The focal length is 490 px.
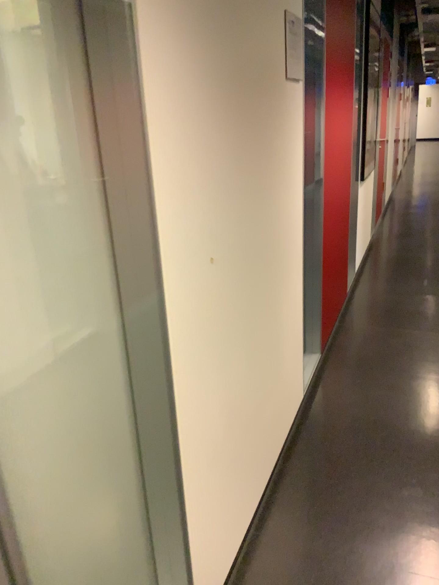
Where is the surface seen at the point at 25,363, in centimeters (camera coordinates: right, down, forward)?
(-31, 12, 78)

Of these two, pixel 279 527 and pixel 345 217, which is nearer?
pixel 279 527

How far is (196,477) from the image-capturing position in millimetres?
1231

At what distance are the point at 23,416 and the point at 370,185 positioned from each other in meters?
4.63

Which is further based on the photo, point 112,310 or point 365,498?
point 365,498

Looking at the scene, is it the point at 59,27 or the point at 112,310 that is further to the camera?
the point at 112,310

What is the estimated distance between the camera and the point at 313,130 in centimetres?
219

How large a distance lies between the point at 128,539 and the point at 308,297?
4.93 ft

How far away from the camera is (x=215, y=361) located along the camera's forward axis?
128 cm

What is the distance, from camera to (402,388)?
8.34 ft

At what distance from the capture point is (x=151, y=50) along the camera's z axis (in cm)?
87

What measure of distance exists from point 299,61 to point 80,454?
1.65 m

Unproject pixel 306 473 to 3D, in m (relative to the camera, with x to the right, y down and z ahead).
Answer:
(0.36, 0.76, 1.98)

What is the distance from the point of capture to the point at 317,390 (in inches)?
101

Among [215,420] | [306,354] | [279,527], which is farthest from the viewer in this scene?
[306,354]

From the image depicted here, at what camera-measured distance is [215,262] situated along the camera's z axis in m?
1.24

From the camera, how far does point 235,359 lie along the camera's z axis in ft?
4.72

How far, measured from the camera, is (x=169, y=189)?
0.97m

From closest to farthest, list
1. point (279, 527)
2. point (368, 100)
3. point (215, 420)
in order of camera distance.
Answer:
point (215, 420) → point (279, 527) → point (368, 100)

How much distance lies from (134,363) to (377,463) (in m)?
1.38

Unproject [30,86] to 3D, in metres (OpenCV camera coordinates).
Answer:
(-0.29, -0.31, 0.75)

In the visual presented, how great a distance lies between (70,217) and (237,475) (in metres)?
1.01

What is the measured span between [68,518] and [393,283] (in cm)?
368
